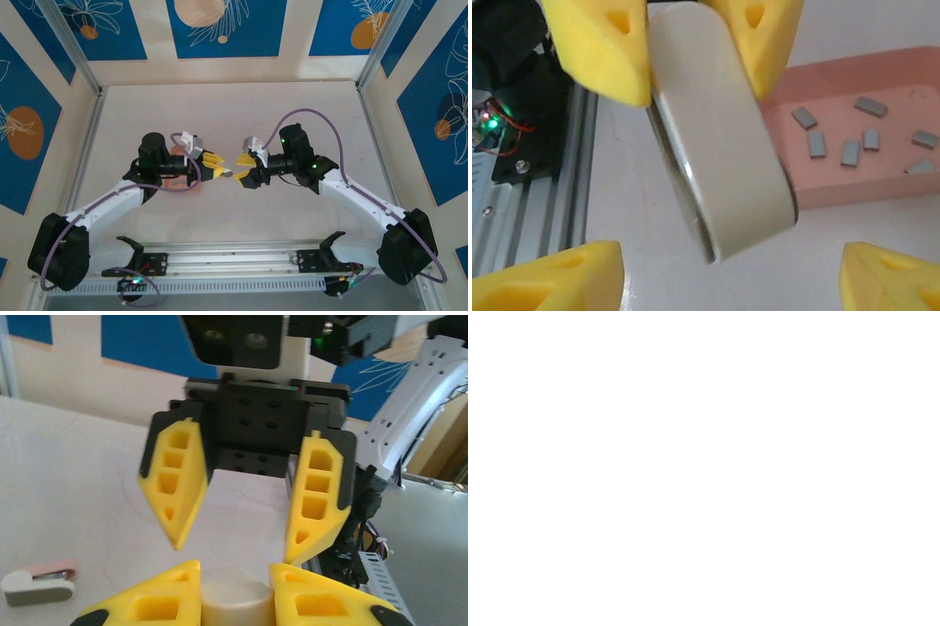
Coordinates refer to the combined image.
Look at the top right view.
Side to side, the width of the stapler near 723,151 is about 2.6 cm.
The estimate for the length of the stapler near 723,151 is 5.9 cm.
